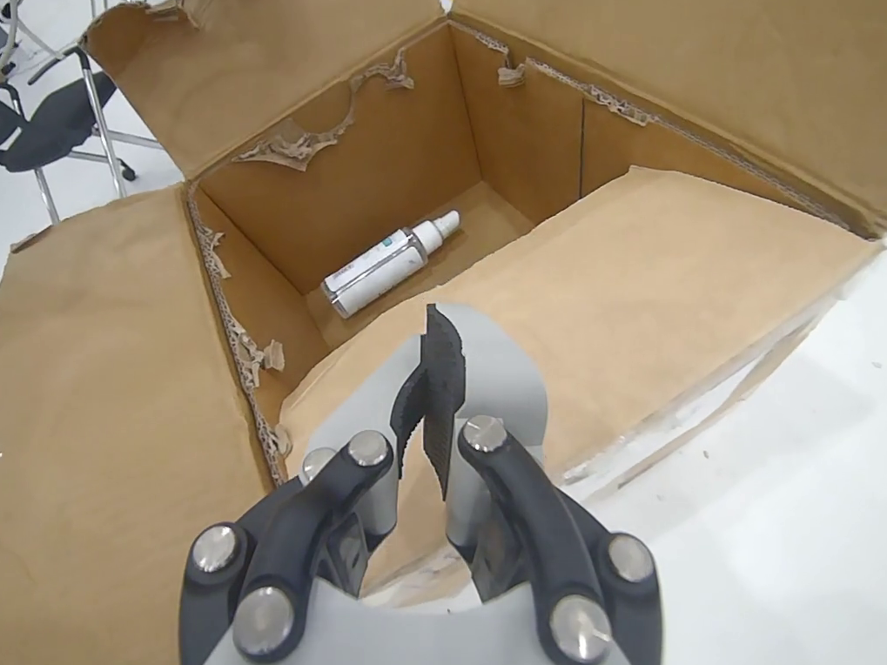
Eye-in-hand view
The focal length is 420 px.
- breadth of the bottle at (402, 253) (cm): 4.0
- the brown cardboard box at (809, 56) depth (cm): 14.3
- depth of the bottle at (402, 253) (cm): 38.7
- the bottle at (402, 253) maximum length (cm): 14.9
